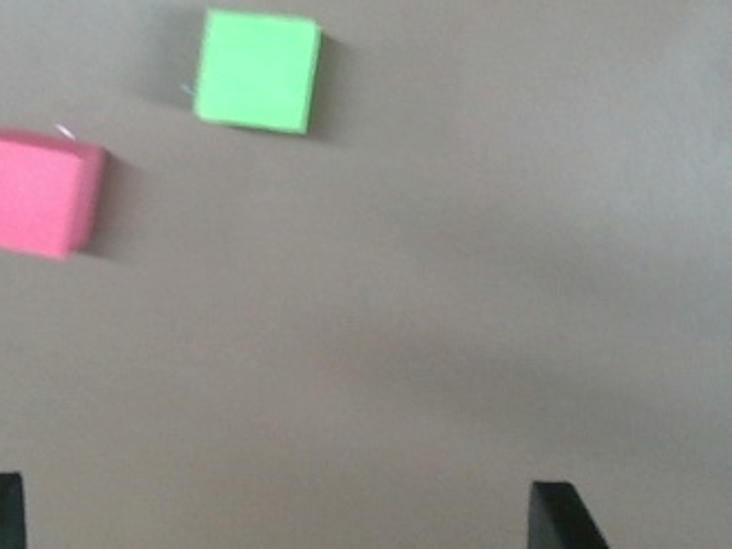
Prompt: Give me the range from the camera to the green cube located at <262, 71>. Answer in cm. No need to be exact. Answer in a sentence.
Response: The green cube located at <262, 71> appears at a camera distance of 46 cm.

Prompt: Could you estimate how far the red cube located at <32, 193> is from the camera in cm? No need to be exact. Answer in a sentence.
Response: The red cube located at <32, 193> is at a depth of 47 cm.

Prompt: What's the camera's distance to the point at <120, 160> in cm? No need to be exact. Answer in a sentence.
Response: Measured from the camera, the point at <120, 160> is 52 cm away.

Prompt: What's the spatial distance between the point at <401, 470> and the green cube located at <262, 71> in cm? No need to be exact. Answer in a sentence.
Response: The 3D distance between the point at <401, 470> and the green cube located at <262, 71> comes to 28 cm.

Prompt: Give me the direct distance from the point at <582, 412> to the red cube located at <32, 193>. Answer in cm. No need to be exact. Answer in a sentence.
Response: The real-world distance between the point at <582, 412> and the red cube located at <32, 193> is approximately 38 cm.

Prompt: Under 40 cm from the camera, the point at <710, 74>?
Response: No.

